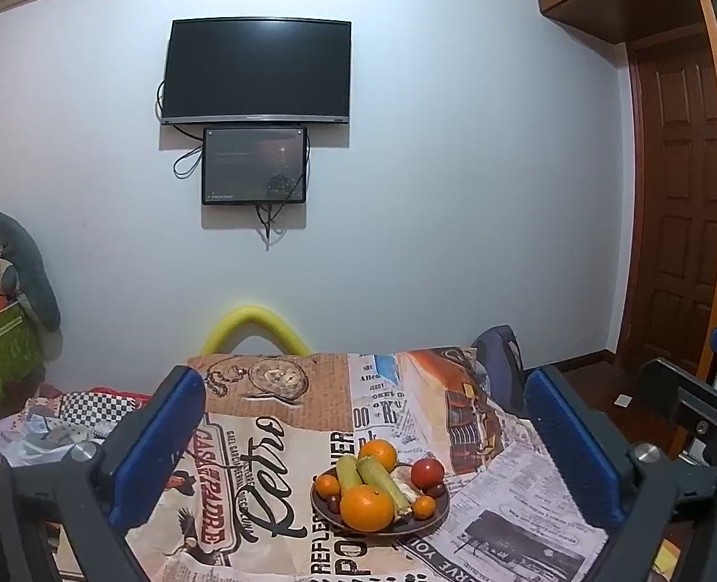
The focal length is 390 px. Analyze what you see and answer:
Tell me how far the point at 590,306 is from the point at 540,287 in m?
0.46

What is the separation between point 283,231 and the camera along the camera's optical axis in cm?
149.2

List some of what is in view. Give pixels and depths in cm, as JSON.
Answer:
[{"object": "fruit plate", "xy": [331, 518], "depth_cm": 44.1}]

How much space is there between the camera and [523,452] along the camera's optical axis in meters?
0.59

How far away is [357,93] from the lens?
1428mm

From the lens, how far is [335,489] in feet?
1.62

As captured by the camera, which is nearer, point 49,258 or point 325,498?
point 325,498

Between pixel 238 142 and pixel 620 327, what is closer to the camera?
pixel 238 142

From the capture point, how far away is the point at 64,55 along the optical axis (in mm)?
1062

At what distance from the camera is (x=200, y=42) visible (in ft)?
3.82

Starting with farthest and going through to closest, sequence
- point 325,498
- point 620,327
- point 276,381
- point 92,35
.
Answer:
point 620,327, point 92,35, point 276,381, point 325,498

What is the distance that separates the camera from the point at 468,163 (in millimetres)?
1615

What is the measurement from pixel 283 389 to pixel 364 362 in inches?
8.29

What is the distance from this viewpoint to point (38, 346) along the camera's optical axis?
4.142ft

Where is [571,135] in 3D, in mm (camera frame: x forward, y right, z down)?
(1723, 1131, -808)

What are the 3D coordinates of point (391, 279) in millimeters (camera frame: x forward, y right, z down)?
(1650, 139, -47)

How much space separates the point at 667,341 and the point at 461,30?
1971 mm

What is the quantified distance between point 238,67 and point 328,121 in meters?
0.41
